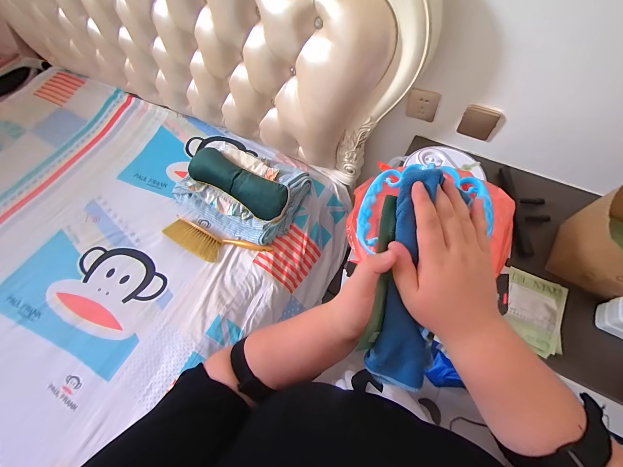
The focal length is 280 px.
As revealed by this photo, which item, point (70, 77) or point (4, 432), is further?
point (70, 77)

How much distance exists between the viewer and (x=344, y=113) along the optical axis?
33.02 inches

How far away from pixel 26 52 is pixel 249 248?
200.4 centimetres

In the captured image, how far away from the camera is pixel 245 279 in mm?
943

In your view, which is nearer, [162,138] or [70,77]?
[162,138]

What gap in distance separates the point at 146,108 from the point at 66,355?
113.4 centimetres

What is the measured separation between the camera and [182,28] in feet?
2.88

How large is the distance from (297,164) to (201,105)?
47.2 centimetres

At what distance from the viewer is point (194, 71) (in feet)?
3.29

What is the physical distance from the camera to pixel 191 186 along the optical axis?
3.572ft

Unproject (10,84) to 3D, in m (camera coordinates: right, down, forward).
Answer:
(-1.798, -0.890, 1.689)

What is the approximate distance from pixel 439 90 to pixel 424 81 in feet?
0.18

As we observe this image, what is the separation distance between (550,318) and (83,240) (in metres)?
1.46

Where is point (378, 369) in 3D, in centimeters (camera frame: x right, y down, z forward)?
(7.1, 14.5, 30.2)

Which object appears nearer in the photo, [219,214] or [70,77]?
[219,214]

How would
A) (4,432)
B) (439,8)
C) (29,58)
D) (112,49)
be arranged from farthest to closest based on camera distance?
(29,58) > (112,49) > (4,432) > (439,8)

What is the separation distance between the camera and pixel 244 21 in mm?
766

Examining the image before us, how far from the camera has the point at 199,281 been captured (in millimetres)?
945

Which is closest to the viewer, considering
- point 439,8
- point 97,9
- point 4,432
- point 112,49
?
point 439,8

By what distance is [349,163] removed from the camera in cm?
100.1

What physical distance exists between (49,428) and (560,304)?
131.2 cm

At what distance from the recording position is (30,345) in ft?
2.81

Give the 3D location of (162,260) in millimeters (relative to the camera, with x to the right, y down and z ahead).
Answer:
(-530, 95, 1003)
